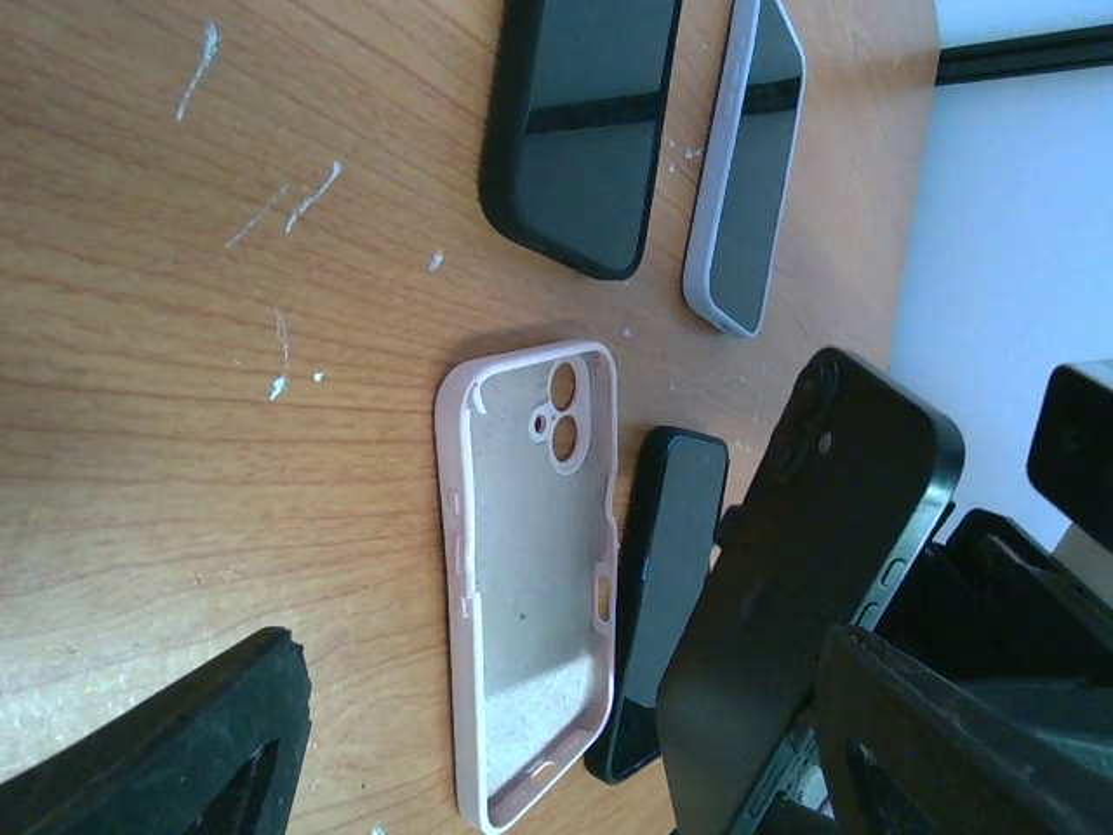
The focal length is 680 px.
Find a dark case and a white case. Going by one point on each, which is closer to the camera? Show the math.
Dark case: pixel (682, 465), depth ≈ 28.8 cm
White case: pixel (531, 534), depth ≈ 22.1 cm
Depths: 22.1 < 28.8
Closer: white case
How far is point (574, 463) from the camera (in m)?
0.24
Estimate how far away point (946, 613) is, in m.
0.22
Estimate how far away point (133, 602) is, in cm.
12.3
